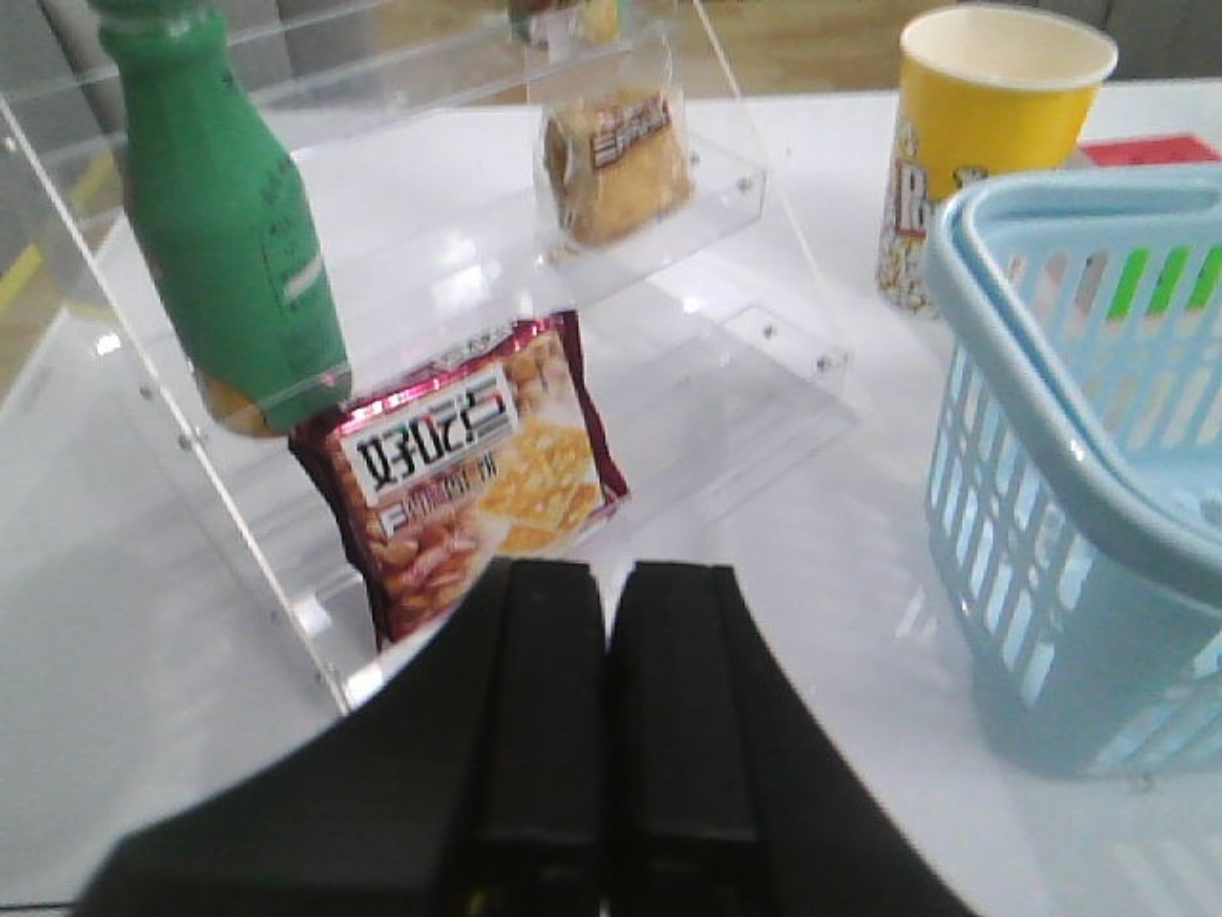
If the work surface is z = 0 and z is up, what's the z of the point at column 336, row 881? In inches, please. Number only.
12.9

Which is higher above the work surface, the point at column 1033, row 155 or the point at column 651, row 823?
point at column 651, row 823

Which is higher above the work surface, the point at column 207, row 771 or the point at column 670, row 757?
point at column 670, row 757

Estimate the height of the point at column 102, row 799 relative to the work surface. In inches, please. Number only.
0.0

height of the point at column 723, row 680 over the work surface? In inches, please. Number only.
12.3

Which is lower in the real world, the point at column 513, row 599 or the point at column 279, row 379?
point at column 279, row 379

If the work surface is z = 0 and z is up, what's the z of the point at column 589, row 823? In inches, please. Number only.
12.6

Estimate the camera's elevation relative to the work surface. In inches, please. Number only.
15.4

